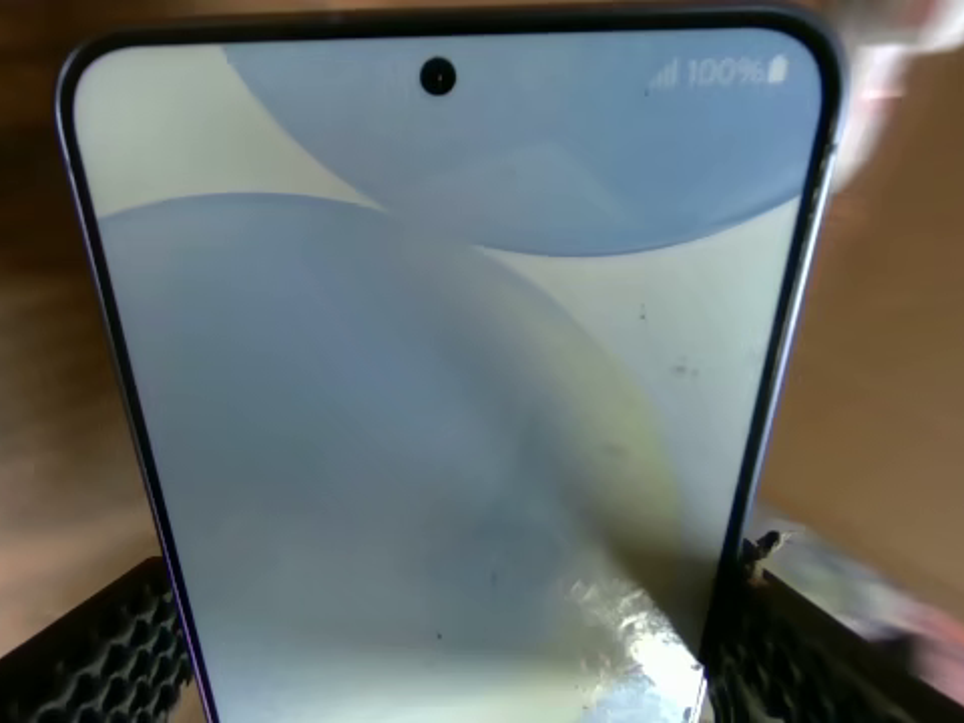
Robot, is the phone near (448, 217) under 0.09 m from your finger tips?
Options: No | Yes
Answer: Yes
